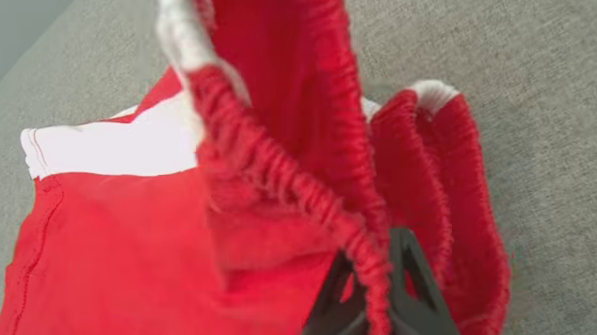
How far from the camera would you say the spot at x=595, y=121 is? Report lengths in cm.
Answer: It's roughly 13.0 centimeters from the lens.
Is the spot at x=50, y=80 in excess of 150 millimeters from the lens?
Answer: Yes
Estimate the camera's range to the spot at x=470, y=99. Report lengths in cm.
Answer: About 15.4 centimeters.
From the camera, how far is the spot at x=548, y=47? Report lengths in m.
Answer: Around 0.142 meters.
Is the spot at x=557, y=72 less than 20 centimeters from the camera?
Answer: Yes
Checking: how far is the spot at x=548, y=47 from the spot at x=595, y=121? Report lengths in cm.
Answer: roughly 2.9 centimeters
